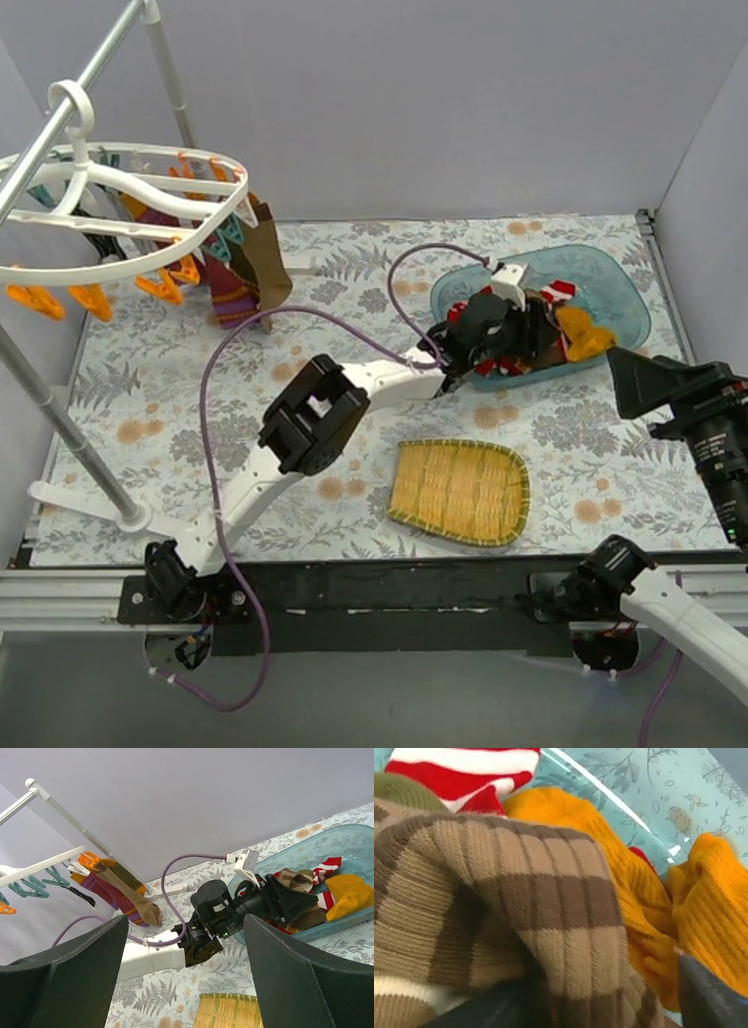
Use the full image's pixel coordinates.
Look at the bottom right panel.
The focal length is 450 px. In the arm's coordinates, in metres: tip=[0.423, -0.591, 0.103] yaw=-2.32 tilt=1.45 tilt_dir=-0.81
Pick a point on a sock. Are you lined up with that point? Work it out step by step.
Sock: pixel (492, 896)
Where the gripper would land, going straight down: (540, 1019)
Gap right in the picture ≈ -0.051 m
Gap up in the picture ≈ -0.014 m (measured in the arm's xy plane; from this camera angle, the point appears above the landing spot)
Picture right, in the arm's axes = (cos(yaw), sin(yaw)) = (cos(-2.32), sin(-2.32)) = (-0.681, -0.732)
Picture up, in the arm's axes = (-sin(yaw), cos(yaw)) = (0.732, -0.681)
Move = gap right * picture right + gap up * picture up = -0.051 * (-0.681, -0.732) + (-0.014) * (0.732, -0.681) = (0.024, 0.047) m
New position = tip + move = (0.423, -0.591) + (0.024, 0.047) = (0.447, -0.544) m
Distance to move = sqrt(0.024^2 + 0.047^2) = 0.053 m
Lined up (within 0.02 m)? 0.053 >= 0.02, so no
